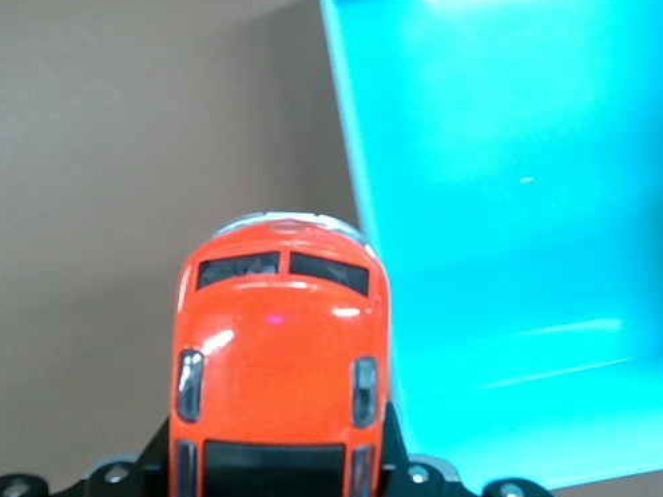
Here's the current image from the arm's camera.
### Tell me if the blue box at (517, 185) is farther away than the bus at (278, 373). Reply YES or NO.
YES

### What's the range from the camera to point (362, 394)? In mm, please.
That's 104 millimeters.

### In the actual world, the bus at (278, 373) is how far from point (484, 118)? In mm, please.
Best guess: 288 millimeters.

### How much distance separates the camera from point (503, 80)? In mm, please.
About 337 millimeters.

